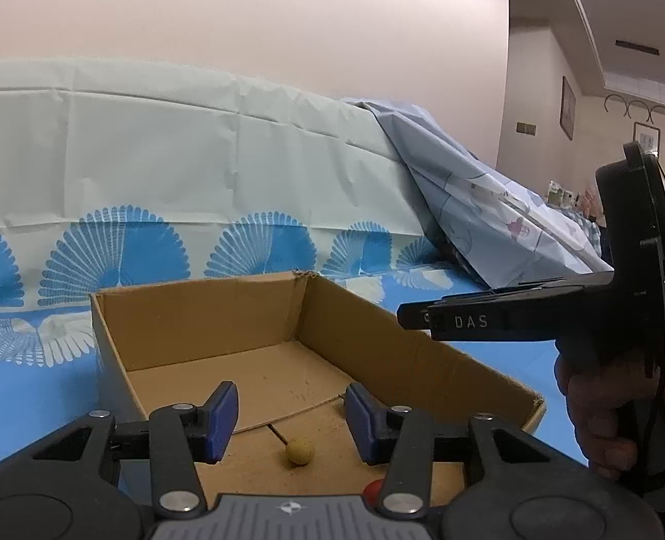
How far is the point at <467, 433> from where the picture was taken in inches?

3.6

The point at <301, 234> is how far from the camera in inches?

32.7

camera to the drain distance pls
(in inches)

can't see any drain

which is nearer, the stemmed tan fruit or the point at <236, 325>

stemmed tan fruit

